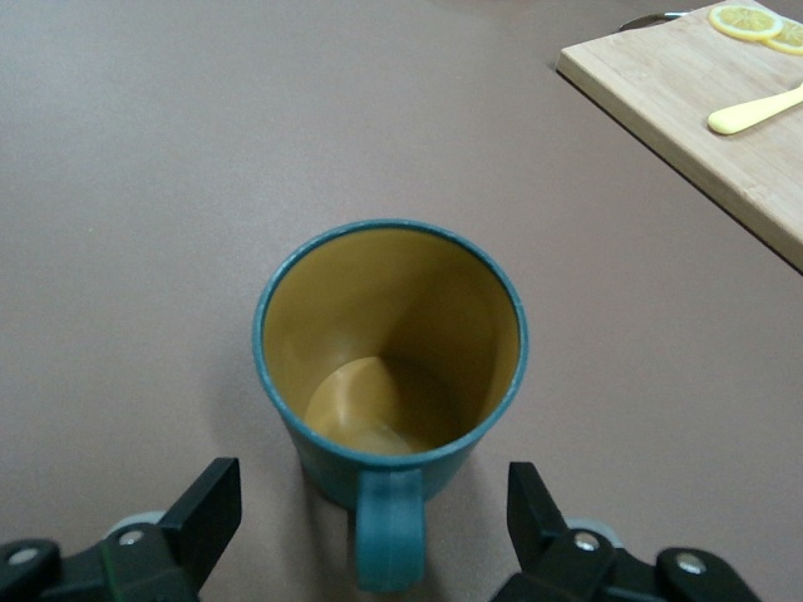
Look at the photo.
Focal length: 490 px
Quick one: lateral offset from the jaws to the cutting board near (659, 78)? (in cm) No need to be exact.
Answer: right: 21 cm
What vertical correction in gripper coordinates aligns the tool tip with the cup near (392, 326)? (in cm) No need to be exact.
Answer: up: 5 cm
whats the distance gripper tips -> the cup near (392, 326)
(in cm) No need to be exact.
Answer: 8 cm
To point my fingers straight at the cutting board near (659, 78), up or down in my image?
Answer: up
